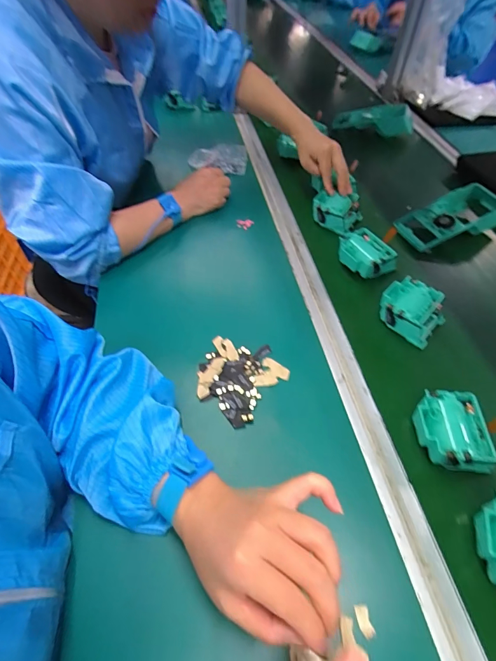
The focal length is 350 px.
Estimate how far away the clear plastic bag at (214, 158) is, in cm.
74.1
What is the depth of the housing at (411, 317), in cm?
49.2
